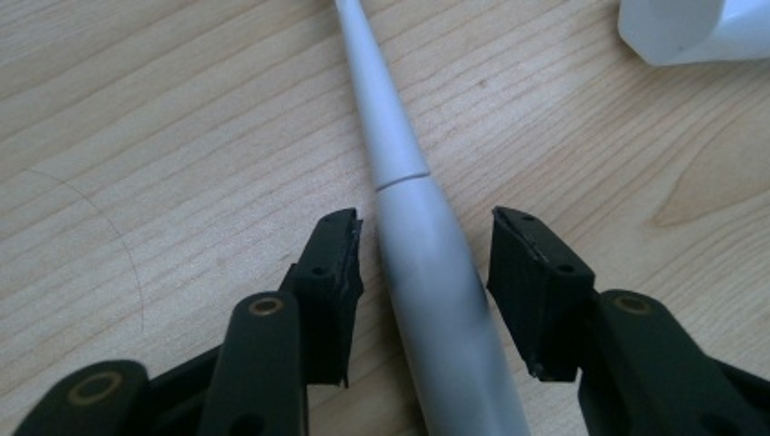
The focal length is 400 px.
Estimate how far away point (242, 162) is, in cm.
11.7
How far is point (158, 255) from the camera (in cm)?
11.3
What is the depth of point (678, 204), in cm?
12.2
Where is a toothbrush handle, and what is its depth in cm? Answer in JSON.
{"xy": [436, 273], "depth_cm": 9.5}
